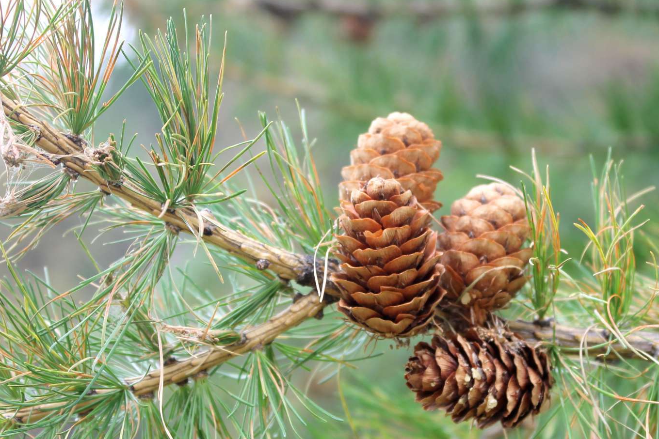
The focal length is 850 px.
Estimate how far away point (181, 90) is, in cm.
16.7
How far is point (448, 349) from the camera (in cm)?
18.5
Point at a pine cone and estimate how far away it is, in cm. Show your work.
Position in the image: (387, 260)
Opposite edges: (378, 179), (396, 335)
Size in the image = √((396 − 378)² + (335 − 179)²) = 157 px
Real size ≈ 3.3 cm
Depth = focal length × real size ÷ size in the image = 850 × 3.3 ÷ 157 = 17.9 cm
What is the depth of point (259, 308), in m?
0.20
